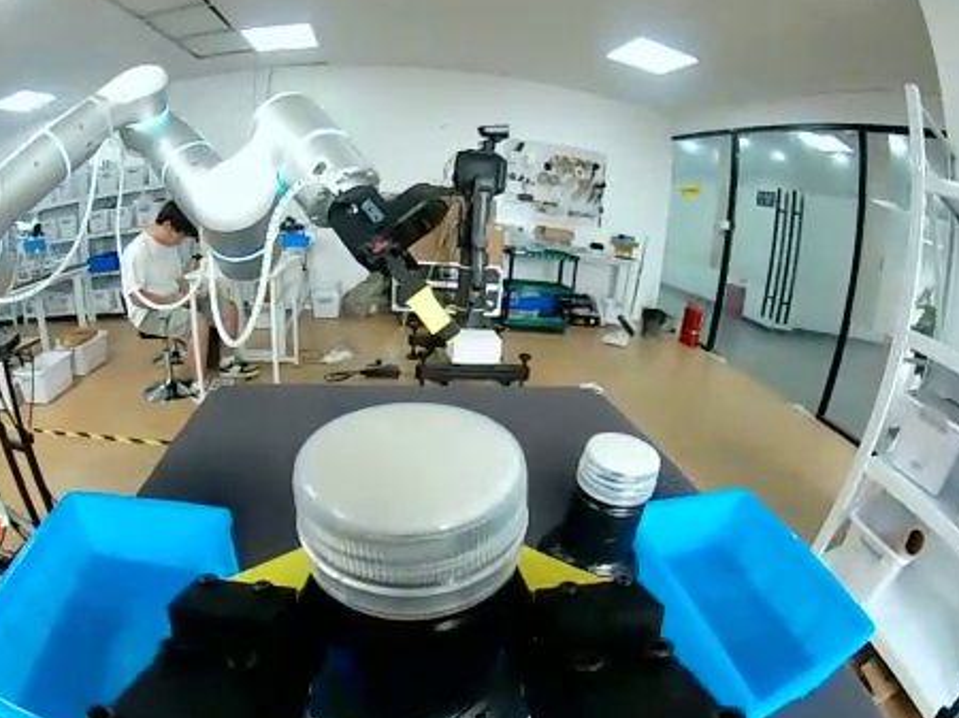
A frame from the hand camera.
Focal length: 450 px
Suppose a leash fixed at the camera lets a toy go as far as the cap seen at (x=410, y=488) at most. Could the toy get to the bottle seen at (x=619, y=467)?
=> no
If the cap seen at (x=410, y=488) were knocked directly away from the bottle seen at (x=619, y=467), would it slide toward the right or left edge of the picture?
=> left
If the cap seen at (x=410, y=488) and the bottle seen at (x=619, y=467) swapped places, would the cap seen at (x=410, y=488) end up farther from the camera than it is now?
=> yes
Drawing a vertical line through the bottle seen at (x=619, y=467), how many of the cap seen at (x=410, y=488) and the bottle seen at (x=619, y=467) lie strictly to its left in the picture: none or one?
=> one
